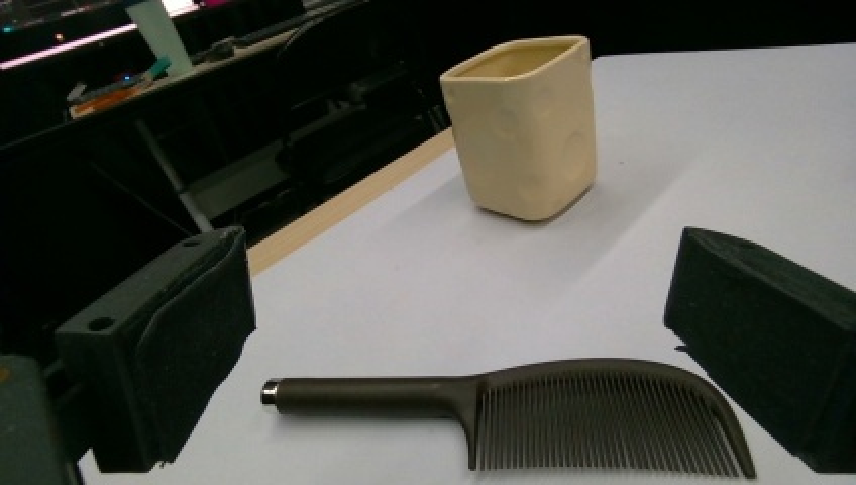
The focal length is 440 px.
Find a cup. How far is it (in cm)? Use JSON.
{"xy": [525, 126], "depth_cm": 27.5}
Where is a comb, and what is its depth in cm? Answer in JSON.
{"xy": [525, 415], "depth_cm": 19.5}
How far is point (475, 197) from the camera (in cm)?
35.1
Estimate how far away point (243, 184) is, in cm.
161.3
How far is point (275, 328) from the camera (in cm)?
30.4
